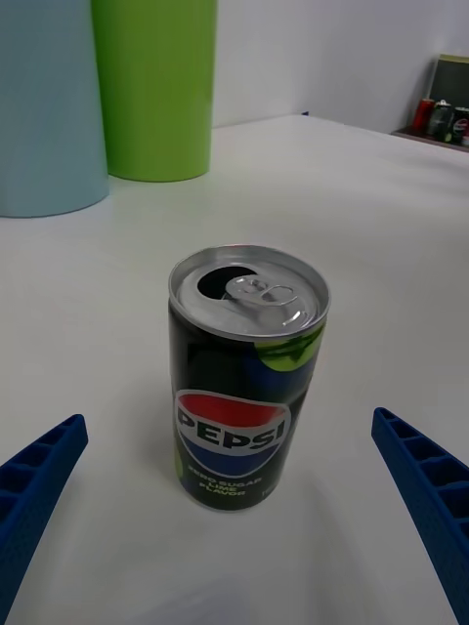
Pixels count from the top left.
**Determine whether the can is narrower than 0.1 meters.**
Yes.

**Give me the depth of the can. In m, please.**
It's about 0.116 meters away.

